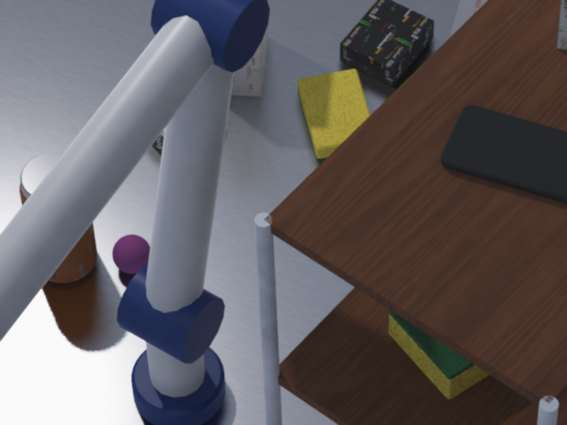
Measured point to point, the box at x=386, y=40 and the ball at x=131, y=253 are 0.4 m apart.
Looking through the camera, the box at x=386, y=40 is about 2.8 m away.
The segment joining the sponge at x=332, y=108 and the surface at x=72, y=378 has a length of 0.4 m.
